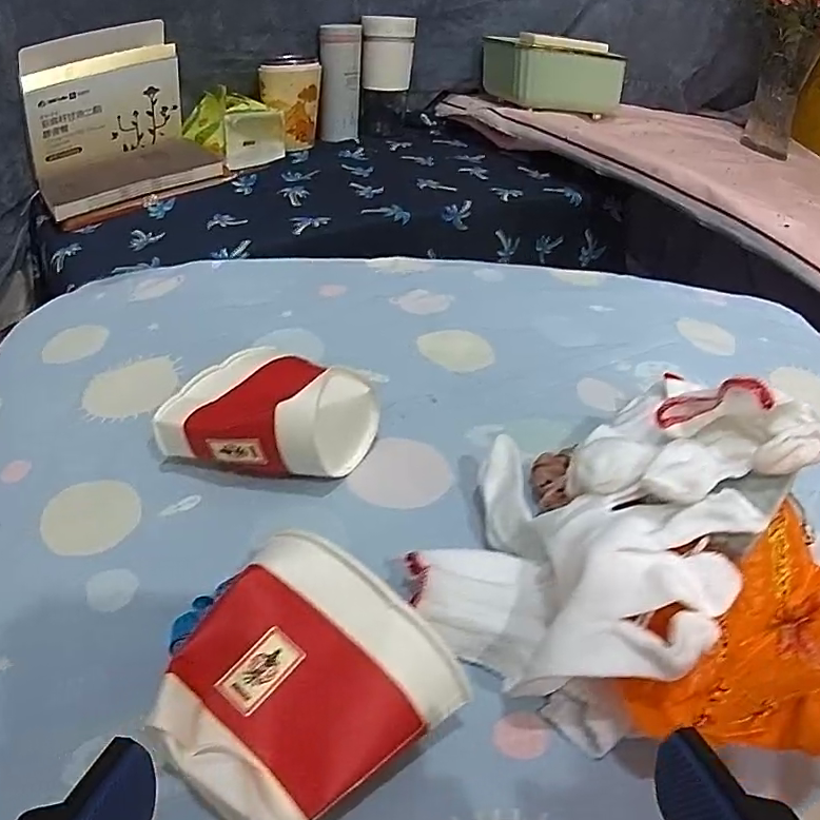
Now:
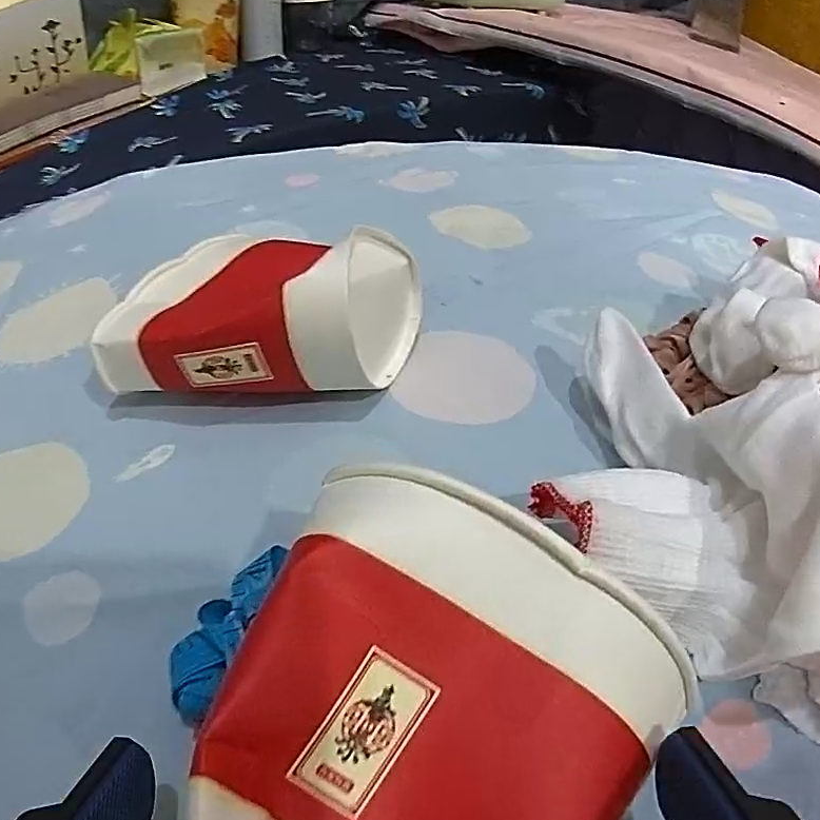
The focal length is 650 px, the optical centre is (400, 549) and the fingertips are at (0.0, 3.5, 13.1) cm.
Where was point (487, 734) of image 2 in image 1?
[326, 687]
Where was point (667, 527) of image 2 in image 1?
[487, 590]
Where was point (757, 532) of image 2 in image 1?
[552, 601]
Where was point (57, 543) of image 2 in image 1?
[115, 550]
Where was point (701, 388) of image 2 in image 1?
[567, 496]
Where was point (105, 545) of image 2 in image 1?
[145, 555]
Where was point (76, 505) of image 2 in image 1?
[130, 526]
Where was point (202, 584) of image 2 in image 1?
[198, 586]
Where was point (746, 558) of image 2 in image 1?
[548, 617]
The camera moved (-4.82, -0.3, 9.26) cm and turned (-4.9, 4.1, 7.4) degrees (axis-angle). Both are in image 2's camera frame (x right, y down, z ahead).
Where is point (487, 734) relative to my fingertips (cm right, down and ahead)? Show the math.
Same point in image 1: (326, 687)
Lens distortion: small
With the camera's turn undone = (326, 687) rotated by (4.9, -4.1, -7.4) degrees = (295, 642)
Shift in x = 295 - 487 = -192 px
Pixels from centre = 295 - 400 = -105 px
Depth = (focal length × move right - pixels from centre × move ahead) / shift = (650 × (-4.82) - (-105) × 9.26) / (-192) = (-3133 - (-972.3)) / (-192) = -2160.7 / (-192) = 11.3 cm
Right of the camera ≈ 1.6 cm
Down from the camera ≈ 3.3 cm
Offset = (right, down, depth) - fingertips = (1.6, 3.3, 11.3) - (0.0, 3.5, 13.1) = (1.6, -0.2, -1.8) cm
Would the fingertips close on that exact spot? yes
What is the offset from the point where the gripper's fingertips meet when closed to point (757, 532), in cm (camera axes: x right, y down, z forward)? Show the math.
Same point in image 1: (552, 601)
Lens distortion: too large to triangulate
Estimated depth ≈ 14.2 cm
Right of the camera ≈ 8.8 cm
Down from the camera ≈ -0.4 cm
Offset = (right, down, depth) - fingertips = (8.8, -0.4, 14.2) - (0.0, 3.5, 13.1) = (8.8, -3.9, 1.1) cm
Would the fingertips close on that exact spot? no
